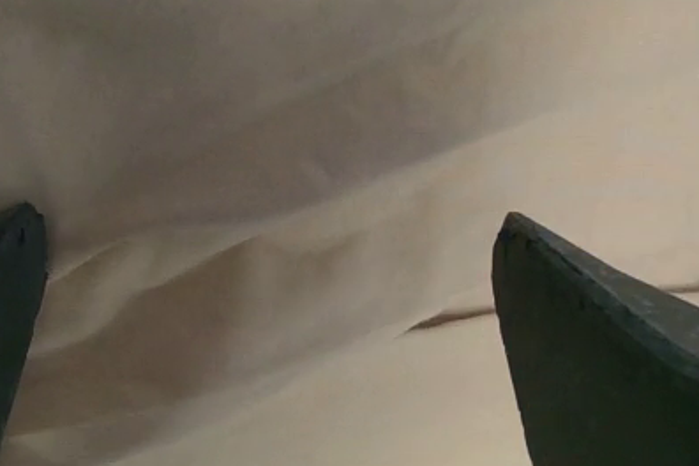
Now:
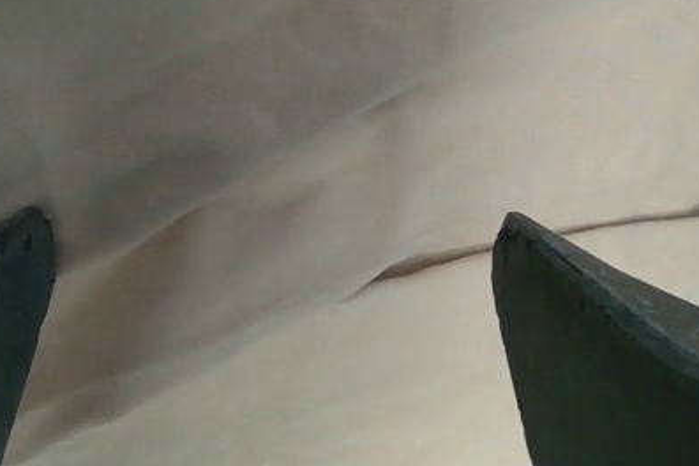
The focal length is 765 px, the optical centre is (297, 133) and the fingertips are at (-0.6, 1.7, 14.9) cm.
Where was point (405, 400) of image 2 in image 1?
[421, 451]
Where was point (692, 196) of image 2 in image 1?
out of view
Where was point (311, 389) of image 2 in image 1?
[335, 432]
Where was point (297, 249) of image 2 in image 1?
[334, 296]
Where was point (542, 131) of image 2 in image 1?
[565, 202]
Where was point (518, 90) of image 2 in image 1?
[542, 165]
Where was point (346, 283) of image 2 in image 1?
[378, 333]
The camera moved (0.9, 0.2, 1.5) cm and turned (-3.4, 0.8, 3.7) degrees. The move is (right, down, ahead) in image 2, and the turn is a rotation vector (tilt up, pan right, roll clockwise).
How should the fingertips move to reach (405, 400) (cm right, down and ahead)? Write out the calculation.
In image 1: (421, 451)
Lens distortion: small
Corrected for the turn = (421, 451) rotated by (3.4, -0.8, -3.7) degrees = (426, 390)
Shift in x = 426 − 405 = 21 px
Pixels from centre = 426 − 297 = 129 px
Depth = (focal length × move right − pixels from centre × move ahead) ÷ shift = (765 × 0.9 − 129 × 1.5) ÷ 21 = (688.5 − 193.5) ÷ 21 = 495 ÷ 21 = 23.6 cm
Right of the camera = (x − centre x) × depth ÷ focal length = (405 − 297) × 23.6 ÷ 765 = 3.3 cm
Down from the camera = (y − centre y) × depth ÷ focal length = (400 − 133) × 23.6 ÷ 765 = 8.2 cm
Offset = (right, down, depth) − fingertips = (3.3, 8.2, 23.6) − (-0.6, 1.7, 14.9) = (3.9, 6.5, 8.7) cm
Would the fingertips close on that exact spot? no
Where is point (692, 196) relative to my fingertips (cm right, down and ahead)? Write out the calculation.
In image 1: out of view, so can't triangulate
Depth ≈ 26.1 cm
Right of the camera = (x − centre x) × depth ÷ focal length = (692 − 297) × 26.1 ÷ 765 = 13.5 cm
Down from the camera = (y − centre y) × depth ÷ focal length = (196 − 133) × 26.1 ÷ 765 = 2.1 cm
Offset = (right, down, depth) − fingertips = (13.5, 2.1, 26.1) − (-0.6, 1.7, 14.9) = (14.1, 0.4, 11.2) cm
Would the fingertips close on that exact spot? no
